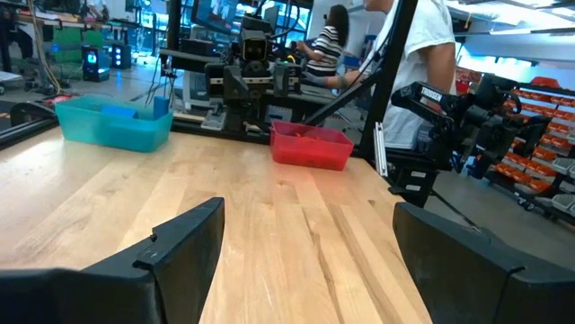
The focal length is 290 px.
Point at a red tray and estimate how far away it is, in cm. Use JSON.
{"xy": [312, 147], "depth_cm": 65.9}
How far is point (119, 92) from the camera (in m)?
4.228
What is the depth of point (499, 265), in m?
0.064
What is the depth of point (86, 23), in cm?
420.9
